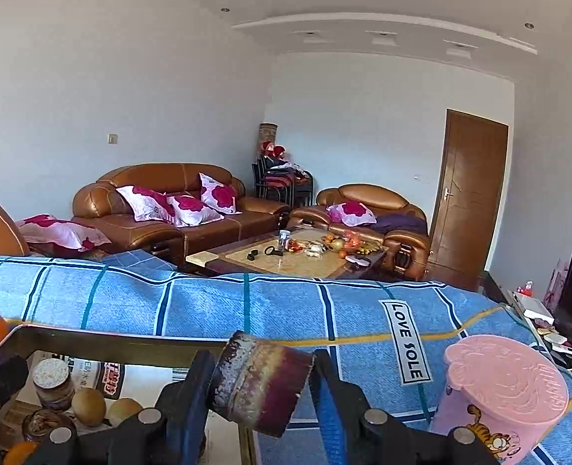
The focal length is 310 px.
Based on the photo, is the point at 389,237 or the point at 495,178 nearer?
the point at 389,237

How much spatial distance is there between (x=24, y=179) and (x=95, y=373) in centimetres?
236.6

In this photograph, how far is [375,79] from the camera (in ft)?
12.581

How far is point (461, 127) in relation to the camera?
138.22 inches

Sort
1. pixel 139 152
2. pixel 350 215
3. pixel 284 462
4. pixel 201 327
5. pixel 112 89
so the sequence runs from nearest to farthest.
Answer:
pixel 284 462, pixel 201 327, pixel 112 89, pixel 139 152, pixel 350 215

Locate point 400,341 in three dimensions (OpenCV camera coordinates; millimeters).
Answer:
(113, 100, 266)

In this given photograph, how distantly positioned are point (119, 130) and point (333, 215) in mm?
2398

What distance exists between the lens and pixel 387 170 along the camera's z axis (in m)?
3.954

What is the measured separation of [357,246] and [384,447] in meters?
1.902

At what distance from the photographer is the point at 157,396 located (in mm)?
196

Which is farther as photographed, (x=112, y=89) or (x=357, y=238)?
(x=112, y=89)

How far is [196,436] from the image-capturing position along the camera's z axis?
7.0cm

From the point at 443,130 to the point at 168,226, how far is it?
3.629 meters

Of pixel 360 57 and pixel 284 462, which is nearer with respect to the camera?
pixel 284 462

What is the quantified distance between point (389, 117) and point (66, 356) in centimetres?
435.0

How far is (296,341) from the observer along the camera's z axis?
0.848 feet

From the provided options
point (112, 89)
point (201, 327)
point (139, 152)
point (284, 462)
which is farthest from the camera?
point (139, 152)

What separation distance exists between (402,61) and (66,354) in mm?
4703

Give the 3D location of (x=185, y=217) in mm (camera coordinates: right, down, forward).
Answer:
(-797, -134, 2348)

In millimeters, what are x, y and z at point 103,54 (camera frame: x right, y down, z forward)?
(-1529, -1663, 2007)

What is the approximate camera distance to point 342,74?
13.106 feet

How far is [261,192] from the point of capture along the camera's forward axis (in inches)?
159.66

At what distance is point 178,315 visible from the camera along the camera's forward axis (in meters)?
0.258
